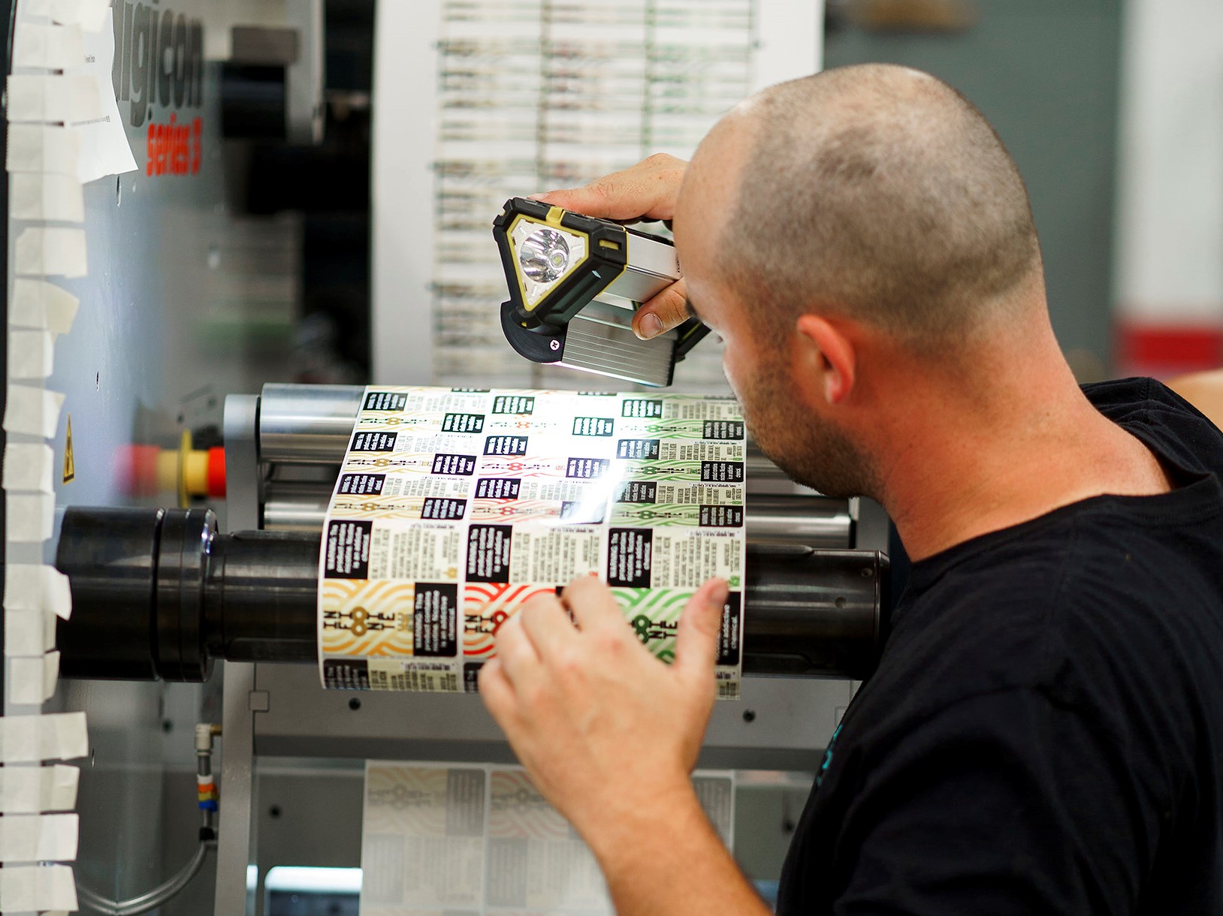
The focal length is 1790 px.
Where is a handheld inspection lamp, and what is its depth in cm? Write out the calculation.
Location: (586, 293)
Endpoints: (496, 219), (674, 363)
Span in the image = √((674 - 496)² + (363 - 219)²) = 229 px
Actual span ≈ 16.9 cm
Distance = focal length × actual span / span in the image = 1790 × 16.9 / 229 = 132.1 cm
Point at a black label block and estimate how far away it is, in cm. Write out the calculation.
Location: (436, 619)
Endpoints: (433, 657), (438, 583)
Span in the image = √((438 - 433)² + (657 - 583)²) = 74 px
Actual span ≈ 5.0 cm
Distance = focal length × actual span / span in the image = 1790 × 5.0 / 74 = 120.9 cm
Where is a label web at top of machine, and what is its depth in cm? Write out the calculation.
Location: (523, 525)
Endpoints: (321, 565), (744, 480)
Span in the image = √((744 - 321)² + (565 - 480)²) = 431 px
Actual span ≈ 29.6 cm
Distance = focal length × actual span / span in the image = 1790 × 29.6 / 431 = 122.9 cm
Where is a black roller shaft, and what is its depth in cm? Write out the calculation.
Location: (270, 599)
Endpoints: (75, 593), (882, 612)
Span in the image = √((882 - 75)² + (612 - 593)²) = 807 px
Actual span ≈ 54.9 cm
Distance = focal length × actual span / span in the image = 1790 × 54.9 / 807 = 121.8 cm
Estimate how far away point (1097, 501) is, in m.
1.086
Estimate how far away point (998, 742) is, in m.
1.002
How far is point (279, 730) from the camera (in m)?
1.359
